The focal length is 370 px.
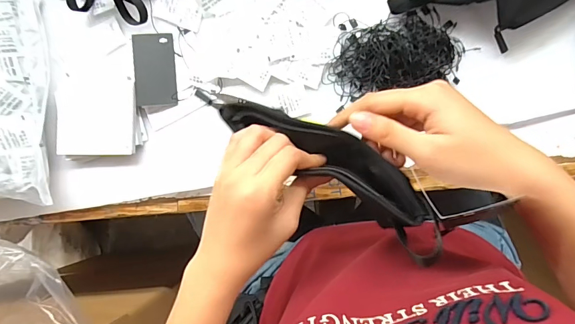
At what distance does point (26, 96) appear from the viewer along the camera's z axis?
0.47m

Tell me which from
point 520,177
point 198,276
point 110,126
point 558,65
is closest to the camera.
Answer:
point 520,177

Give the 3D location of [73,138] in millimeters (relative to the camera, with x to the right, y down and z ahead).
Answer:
(-270, -29, 472)

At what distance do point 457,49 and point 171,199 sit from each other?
1.265 feet

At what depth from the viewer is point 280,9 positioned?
449 mm

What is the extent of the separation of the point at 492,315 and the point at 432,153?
101 mm

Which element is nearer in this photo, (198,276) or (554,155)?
(198,276)

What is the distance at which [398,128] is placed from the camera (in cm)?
26.0

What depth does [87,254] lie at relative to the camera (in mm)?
1232

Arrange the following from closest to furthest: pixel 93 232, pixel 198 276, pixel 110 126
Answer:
pixel 198 276 → pixel 110 126 → pixel 93 232

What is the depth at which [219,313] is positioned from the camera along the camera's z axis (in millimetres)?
292

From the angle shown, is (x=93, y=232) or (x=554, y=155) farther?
(x=93, y=232)

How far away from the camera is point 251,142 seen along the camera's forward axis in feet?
0.95

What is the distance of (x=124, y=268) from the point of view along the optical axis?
1125mm

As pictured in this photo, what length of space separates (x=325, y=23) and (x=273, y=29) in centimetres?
6.1

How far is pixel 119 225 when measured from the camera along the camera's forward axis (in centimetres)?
133.8

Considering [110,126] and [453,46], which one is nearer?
[453,46]

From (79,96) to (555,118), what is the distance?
0.57 meters

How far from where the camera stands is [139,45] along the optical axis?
474 millimetres

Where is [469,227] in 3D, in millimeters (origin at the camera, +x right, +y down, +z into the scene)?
(231, 84, 476)

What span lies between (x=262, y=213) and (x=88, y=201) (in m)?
0.33

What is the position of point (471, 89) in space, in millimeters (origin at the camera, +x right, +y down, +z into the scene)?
(204, -81, 417)

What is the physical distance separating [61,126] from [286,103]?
290 mm
